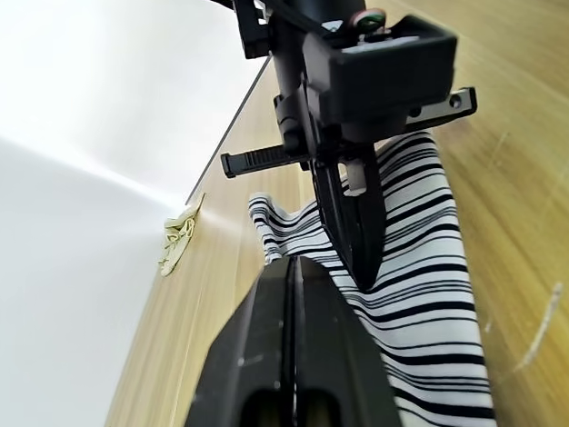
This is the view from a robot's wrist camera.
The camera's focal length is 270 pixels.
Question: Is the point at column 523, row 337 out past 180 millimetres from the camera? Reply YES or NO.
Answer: NO

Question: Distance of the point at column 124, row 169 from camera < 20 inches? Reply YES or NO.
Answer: NO

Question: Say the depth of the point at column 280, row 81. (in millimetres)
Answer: 166

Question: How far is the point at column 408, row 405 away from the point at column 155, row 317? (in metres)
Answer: 0.65

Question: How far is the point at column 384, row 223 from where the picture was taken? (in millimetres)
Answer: 160

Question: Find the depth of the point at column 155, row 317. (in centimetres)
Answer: 64

